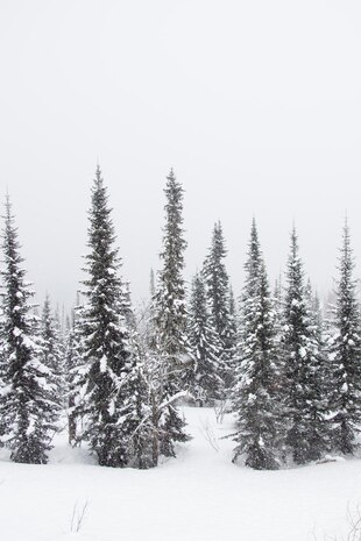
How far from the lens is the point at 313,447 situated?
1026 inches

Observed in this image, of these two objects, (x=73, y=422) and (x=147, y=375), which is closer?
(x=147, y=375)

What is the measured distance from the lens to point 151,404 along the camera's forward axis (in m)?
24.7

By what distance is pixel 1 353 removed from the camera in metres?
23.6

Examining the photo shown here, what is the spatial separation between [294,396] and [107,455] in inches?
476

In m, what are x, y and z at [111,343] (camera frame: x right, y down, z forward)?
(-4.03, 4.27, 23.91)

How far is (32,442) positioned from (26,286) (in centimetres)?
888

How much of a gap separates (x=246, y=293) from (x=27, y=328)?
2173cm

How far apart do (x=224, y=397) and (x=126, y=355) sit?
21707 mm

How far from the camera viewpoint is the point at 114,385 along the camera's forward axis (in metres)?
23.5

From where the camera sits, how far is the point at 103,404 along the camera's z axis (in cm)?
2374

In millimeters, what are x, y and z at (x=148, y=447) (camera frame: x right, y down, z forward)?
(-2045, 11325, 26037)

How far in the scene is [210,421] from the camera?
3586 centimetres

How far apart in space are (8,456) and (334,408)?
20332 millimetres

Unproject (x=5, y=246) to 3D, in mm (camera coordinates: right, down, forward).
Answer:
(-9881, -1368, 23466)

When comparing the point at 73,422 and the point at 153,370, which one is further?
the point at 73,422

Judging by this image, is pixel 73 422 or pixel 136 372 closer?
pixel 136 372

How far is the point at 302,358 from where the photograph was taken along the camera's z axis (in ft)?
85.5

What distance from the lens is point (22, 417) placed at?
75.1 feet

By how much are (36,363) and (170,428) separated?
9.53 metres

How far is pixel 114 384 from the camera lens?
77.2ft
